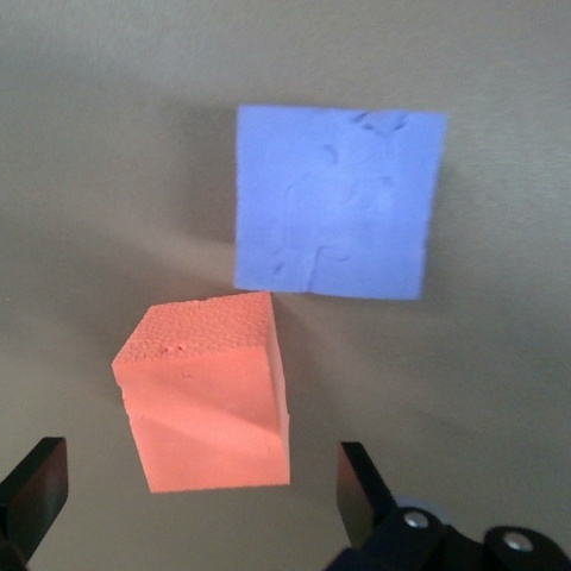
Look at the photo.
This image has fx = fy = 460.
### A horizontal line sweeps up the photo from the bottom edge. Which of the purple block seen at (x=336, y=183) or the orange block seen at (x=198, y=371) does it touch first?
The orange block.

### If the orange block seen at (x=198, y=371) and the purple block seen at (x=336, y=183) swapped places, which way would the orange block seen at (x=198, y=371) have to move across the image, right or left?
Right.

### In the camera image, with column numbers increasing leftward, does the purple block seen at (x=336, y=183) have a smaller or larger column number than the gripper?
Smaller.

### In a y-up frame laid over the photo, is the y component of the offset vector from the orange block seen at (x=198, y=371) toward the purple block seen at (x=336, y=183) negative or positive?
Positive.

